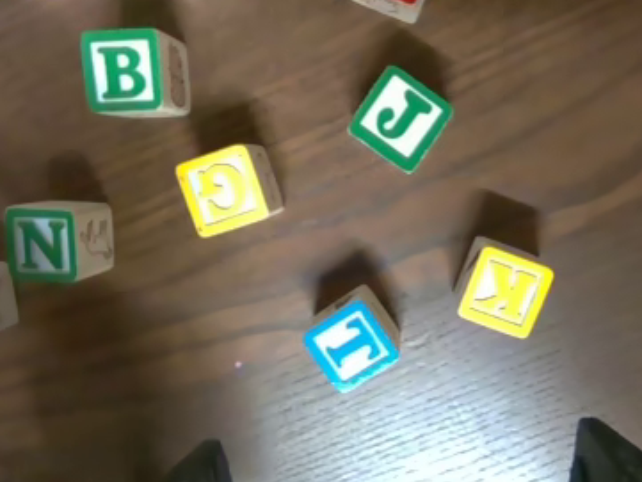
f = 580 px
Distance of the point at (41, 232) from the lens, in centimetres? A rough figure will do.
The camera is 25 cm from the point at (41, 232).

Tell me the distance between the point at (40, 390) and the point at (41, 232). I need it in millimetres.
Looks like 91 mm.

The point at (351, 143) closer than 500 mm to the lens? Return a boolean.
true

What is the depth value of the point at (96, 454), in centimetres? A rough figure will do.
Its depth is about 29 cm.

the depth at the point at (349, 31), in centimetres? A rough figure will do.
It's roughly 25 cm from the lens.

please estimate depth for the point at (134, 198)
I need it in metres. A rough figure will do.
0.27 m or so.

